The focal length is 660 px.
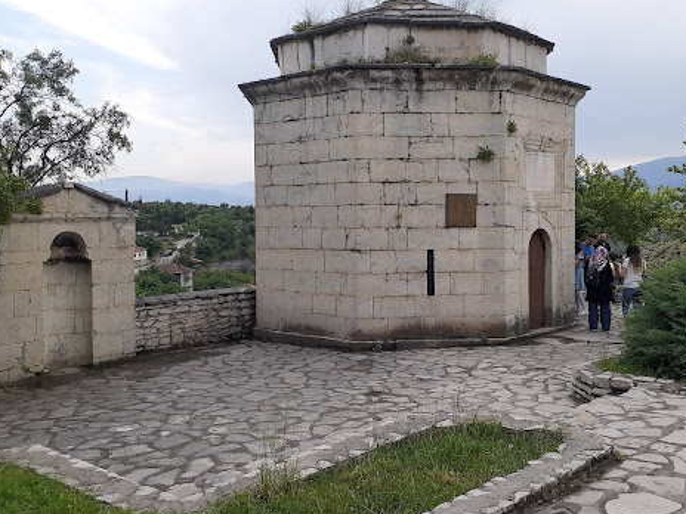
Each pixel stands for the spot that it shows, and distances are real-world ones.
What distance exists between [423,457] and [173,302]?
21.5 ft

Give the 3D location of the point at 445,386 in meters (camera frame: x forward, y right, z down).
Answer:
(7.91, 1.23, 1.54)

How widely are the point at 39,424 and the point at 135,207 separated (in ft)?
12.5

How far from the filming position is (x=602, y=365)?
7.55 meters

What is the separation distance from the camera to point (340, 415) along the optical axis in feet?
22.3

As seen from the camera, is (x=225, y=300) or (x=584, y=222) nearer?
(x=225, y=300)

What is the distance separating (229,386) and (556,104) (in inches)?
283

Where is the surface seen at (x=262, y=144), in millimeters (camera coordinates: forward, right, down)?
(11170, -1354, -1914)

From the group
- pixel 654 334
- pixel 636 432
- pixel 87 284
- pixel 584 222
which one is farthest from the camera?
pixel 584 222

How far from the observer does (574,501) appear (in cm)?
425

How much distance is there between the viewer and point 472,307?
10155 mm

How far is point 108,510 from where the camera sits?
14.2ft

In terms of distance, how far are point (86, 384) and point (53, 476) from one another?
3.68m

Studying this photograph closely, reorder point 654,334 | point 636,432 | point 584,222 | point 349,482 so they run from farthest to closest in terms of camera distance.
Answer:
point 584,222 → point 654,334 → point 636,432 → point 349,482

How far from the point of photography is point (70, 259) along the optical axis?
9550 mm

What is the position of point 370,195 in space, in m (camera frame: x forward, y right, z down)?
(9.95, 0.42, -0.93)

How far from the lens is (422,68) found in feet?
32.4

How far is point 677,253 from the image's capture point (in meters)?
16.4

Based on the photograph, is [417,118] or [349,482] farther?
[417,118]

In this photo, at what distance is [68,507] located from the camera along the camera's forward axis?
431 centimetres

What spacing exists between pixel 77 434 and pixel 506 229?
6535 mm

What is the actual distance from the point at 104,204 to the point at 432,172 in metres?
4.81

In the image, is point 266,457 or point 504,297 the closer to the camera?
point 266,457
